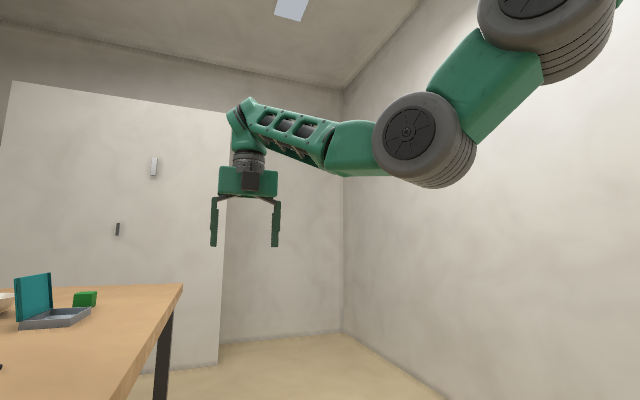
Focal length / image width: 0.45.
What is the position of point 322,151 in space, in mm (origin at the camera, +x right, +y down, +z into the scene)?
(4, -70, 429)

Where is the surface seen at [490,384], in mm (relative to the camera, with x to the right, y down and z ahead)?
(958, 1037, 1680)

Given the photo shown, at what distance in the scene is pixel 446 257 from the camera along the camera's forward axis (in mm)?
2047

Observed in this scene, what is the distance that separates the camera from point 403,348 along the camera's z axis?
242.0cm

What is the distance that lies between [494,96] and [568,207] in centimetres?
145.3

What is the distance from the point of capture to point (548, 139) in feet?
4.82

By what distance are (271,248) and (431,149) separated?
10.239 ft

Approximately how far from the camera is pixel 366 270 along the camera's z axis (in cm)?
305.6

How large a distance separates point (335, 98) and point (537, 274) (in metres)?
3.04

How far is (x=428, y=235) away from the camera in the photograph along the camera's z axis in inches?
87.71

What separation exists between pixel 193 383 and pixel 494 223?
228.9cm

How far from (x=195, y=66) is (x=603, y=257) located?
3.69 m

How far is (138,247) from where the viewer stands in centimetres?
239.2

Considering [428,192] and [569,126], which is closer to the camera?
[569,126]

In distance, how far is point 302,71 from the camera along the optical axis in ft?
11.47

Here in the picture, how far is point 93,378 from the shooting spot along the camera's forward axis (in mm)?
464

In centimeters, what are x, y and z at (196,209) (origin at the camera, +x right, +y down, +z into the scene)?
(-106.7, 8.2, 258.2)

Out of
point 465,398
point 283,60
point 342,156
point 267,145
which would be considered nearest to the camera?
point 342,156

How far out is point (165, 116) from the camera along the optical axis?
102.32 inches

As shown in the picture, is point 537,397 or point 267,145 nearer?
point 267,145

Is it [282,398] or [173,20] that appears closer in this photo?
[282,398]

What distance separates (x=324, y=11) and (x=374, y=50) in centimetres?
73.9

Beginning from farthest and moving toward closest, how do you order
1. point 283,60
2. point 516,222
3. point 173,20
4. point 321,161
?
point 283,60 > point 173,20 > point 516,222 > point 321,161
